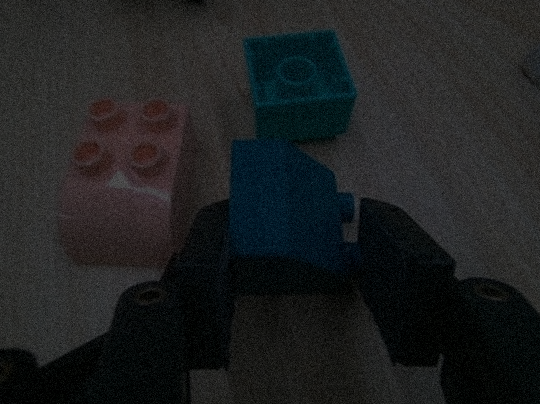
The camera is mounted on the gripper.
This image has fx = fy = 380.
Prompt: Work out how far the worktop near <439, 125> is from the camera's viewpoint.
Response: Close to 0.139 m.

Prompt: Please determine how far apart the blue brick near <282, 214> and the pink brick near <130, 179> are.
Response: I'd say 0.047 m.

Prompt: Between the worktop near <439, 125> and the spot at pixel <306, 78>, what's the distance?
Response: The distance is about 0.053 m.

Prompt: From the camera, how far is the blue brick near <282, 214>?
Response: 0.080 m or so.

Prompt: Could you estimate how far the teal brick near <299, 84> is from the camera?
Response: 0.118 m or so.

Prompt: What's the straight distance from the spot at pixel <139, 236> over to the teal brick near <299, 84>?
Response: ~0.066 m

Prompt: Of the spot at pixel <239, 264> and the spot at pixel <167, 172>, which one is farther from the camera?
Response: The spot at pixel <167, 172> is farther.

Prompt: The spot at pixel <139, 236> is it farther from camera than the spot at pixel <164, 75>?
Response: no

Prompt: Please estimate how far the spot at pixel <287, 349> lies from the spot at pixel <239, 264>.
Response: Roughly 0.037 m in a straight line.

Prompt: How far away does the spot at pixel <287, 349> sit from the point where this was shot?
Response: I'd estimate 0.101 m.

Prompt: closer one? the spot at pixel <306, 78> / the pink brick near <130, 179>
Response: It looks like the pink brick near <130, 179> is nearer.

